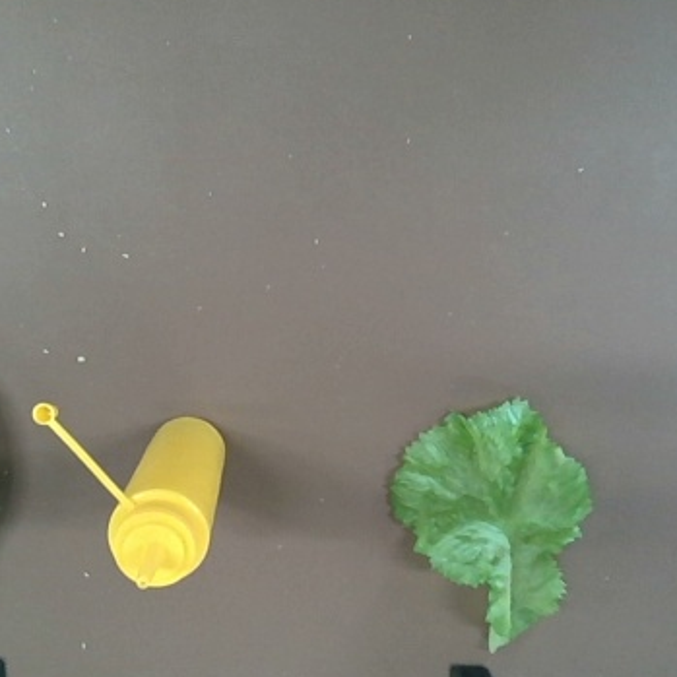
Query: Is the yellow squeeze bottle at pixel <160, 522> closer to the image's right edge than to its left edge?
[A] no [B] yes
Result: [A]
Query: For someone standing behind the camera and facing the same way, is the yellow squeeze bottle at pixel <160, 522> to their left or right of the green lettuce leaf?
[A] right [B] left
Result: [B]
